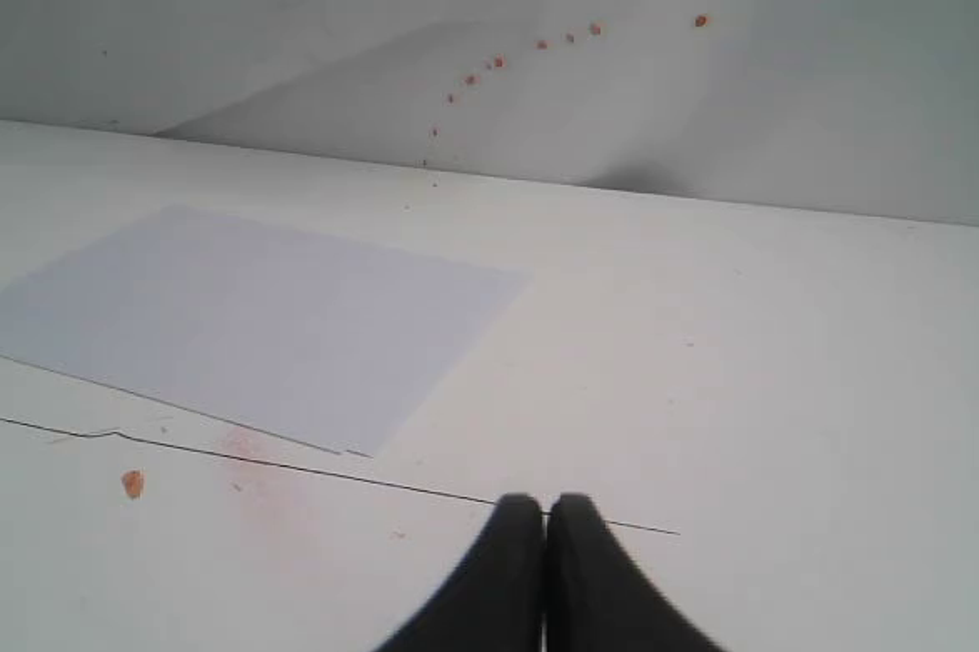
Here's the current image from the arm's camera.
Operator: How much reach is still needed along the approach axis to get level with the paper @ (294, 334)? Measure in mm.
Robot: 374 mm
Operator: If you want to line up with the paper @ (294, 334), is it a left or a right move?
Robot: left
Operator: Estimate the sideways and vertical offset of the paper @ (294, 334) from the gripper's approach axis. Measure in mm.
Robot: left by 141 mm, then down by 81 mm
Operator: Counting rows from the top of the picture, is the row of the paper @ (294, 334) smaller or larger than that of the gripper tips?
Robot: smaller
